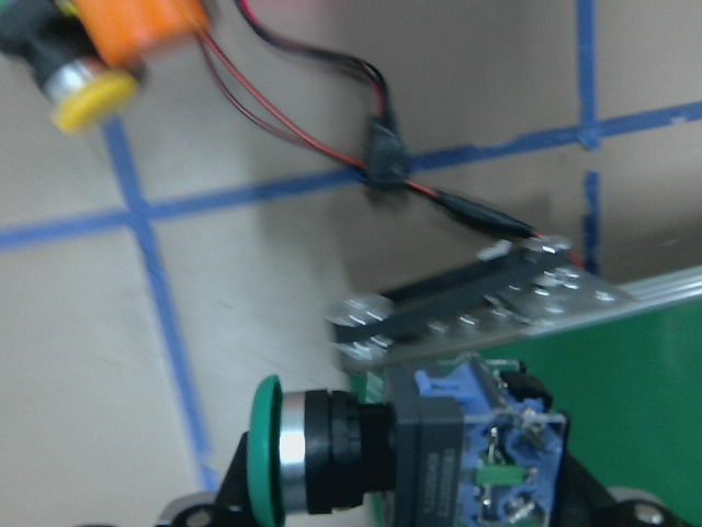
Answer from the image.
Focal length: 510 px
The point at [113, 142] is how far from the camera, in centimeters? The point at [113, 142] sits about 25.7 cm away.
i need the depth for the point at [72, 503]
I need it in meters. 0.320 m.
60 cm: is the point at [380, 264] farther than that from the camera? no
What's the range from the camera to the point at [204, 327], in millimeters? 293 mm, roughly.
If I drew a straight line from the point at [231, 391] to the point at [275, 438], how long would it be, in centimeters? I get 18.5 cm.
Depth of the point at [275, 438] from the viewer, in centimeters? The camera is 13.3 cm from the point at [275, 438].
